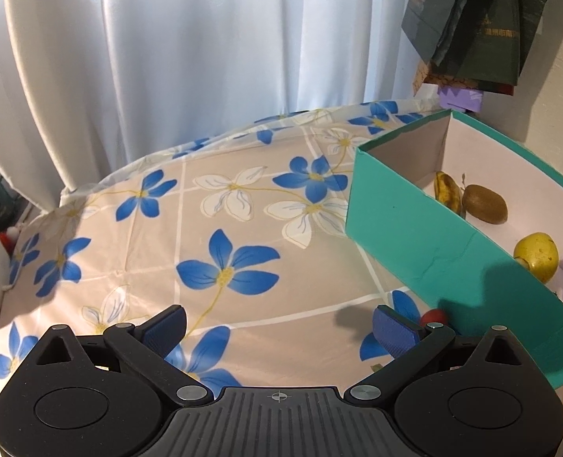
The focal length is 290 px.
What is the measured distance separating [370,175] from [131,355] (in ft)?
0.77

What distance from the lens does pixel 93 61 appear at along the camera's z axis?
34.0 cm

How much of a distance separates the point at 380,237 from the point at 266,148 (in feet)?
0.83

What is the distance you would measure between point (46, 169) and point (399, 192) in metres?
0.56

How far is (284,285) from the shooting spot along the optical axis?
286mm

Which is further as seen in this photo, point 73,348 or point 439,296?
point 439,296

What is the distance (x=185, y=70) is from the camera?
435 millimetres

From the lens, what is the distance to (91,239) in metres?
0.34

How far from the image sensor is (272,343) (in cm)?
24.4

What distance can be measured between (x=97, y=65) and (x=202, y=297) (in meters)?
0.40

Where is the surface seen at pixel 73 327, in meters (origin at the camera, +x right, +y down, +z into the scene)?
(-0.230, 0.108, 0.253)

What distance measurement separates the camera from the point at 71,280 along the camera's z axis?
0.978ft

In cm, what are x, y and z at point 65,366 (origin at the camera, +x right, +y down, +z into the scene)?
(-5.9, 3.7, 5.8)

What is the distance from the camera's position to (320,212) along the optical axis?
35.0 centimetres

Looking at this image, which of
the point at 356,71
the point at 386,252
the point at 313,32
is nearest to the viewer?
the point at 386,252

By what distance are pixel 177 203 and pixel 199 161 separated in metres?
0.10

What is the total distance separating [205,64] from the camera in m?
0.45

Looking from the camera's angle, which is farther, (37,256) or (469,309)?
(37,256)

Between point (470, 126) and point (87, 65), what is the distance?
57.1 cm

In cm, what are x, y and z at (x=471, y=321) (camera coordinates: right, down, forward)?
(16.9, 8.1, 21.4)

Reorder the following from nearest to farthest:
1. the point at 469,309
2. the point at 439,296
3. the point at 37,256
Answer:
the point at 469,309, the point at 439,296, the point at 37,256

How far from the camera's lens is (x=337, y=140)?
0.47 metres
